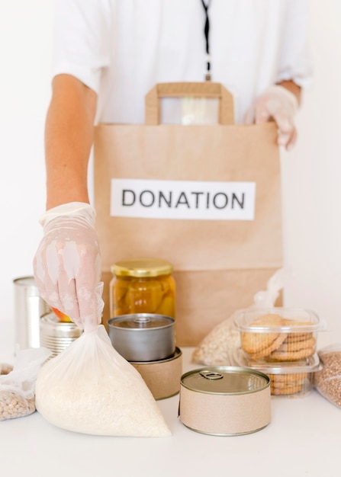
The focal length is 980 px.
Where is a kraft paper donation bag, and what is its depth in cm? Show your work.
Location: (192, 206)
Edge pixels: (153, 89), (229, 315)
Apparent size = √((229 - 153)² + (315 - 89)²) = 238 px
Actual size ≈ 36.7 cm
Distance = focal length × actual size / apparent size = 980 × 36.7 / 238 = 151.1 cm
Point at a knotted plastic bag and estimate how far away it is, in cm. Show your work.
Location: (97, 392)
Edge pixels: (45, 364), (170, 433)
Apparent size = √((170 - 45)² + (433 - 364)²) = 143 px
Actual size ≈ 16.1 cm
Distance = focal length × actual size / apparent size = 980 × 16.1 / 143 = 110.3 cm
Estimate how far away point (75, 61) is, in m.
1.505
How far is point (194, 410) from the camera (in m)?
1.119
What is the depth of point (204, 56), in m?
1.648
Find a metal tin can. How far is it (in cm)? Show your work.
Location: (225, 400)
Edge pixels: (180, 399), (270, 401)
Apparent size = √((270 - 180)² + (401 - 399)²) = 90 px
Actual size ≈ 10.2 cm
Distance = focal length × actual size / apparent size = 980 × 10.2 / 90 = 111.1 cm
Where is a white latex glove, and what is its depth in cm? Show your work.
Location: (70, 264)
Edge pixels: (62, 205), (79, 327)
Apparent size = √((79 - 62)² + (327 - 205)²) = 123 px
Actual size ≈ 14.6 cm
Distance = focal length × actual size / apparent size = 980 × 14.6 / 123 = 116.3 cm
